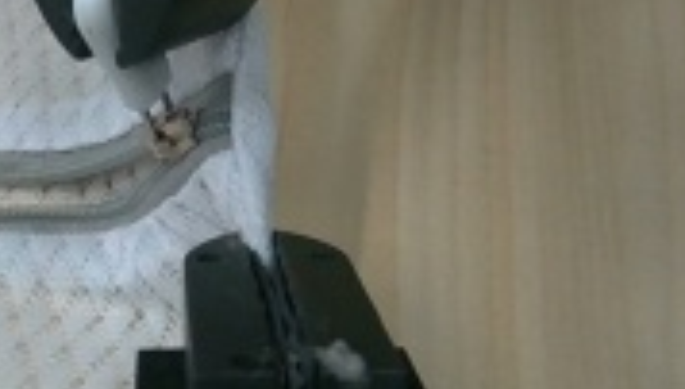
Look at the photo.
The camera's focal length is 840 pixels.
Operator: Quick one: depth of the point at column 344, row 325? (Unit: cm)
Robot: About 7.4 cm from the camera.
Operator: Would you say the point at column 490, row 325 or the point at column 390, row 25 is farther from the camera?
Robot: Farther: the point at column 390, row 25
Operator: From this vantage point, how far off is the point at column 63, row 55? (Unit: cm)
Robot: Roughly 15.0 cm.
Operator: How far from the camera would you say the point at column 17, row 94 is? (Unit: cm)
Robot: That's 14.5 cm.
Operator: What distance separates the point at column 429, row 25 from the camera? (Unit: cm)
Robot: 15.6 cm, roughly.
